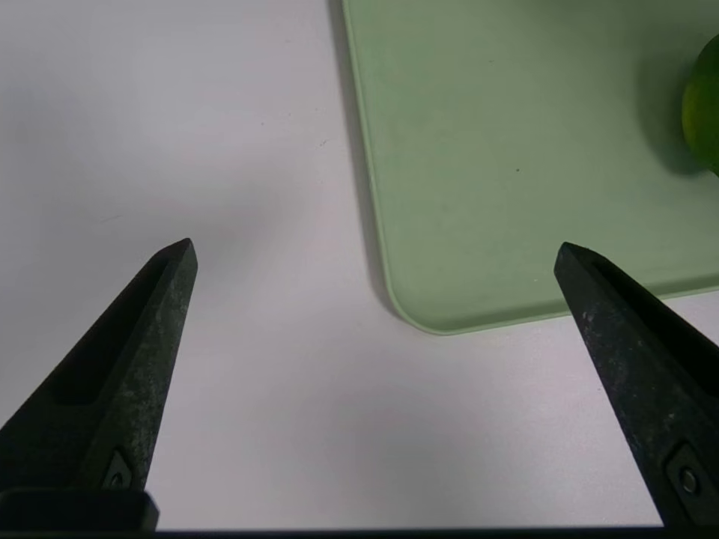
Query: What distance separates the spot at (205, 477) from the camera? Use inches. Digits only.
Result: 10.8
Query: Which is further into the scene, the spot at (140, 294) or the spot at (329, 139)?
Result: spot at (329, 139)
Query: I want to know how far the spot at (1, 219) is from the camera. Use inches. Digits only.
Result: 10.4
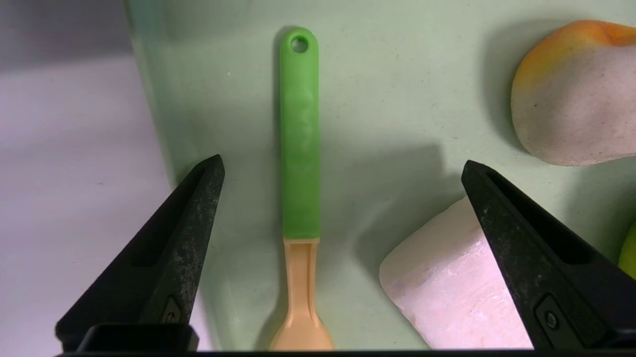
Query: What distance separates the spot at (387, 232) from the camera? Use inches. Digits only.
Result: 5.6
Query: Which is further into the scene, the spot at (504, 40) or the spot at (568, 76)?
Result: spot at (504, 40)
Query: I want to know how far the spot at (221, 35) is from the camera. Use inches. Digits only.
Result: 4.7
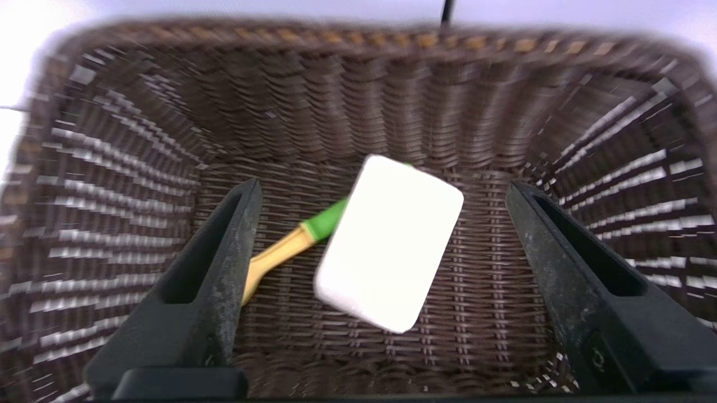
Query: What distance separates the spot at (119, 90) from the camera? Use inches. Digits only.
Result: 7.2
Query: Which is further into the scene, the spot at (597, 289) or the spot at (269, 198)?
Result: spot at (269, 198)
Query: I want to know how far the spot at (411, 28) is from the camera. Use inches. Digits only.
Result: 6.2
